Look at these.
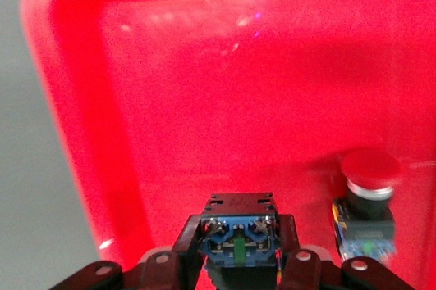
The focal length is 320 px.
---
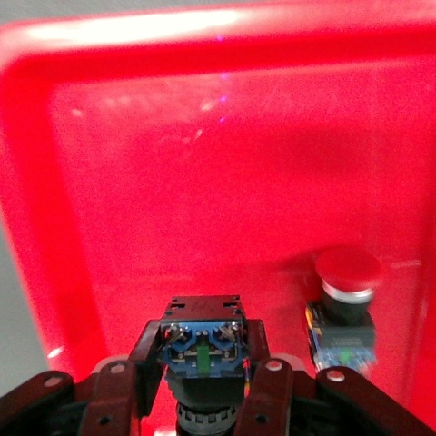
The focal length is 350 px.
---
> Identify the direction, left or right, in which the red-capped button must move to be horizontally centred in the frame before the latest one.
Left.
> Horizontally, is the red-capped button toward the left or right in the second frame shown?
Right.
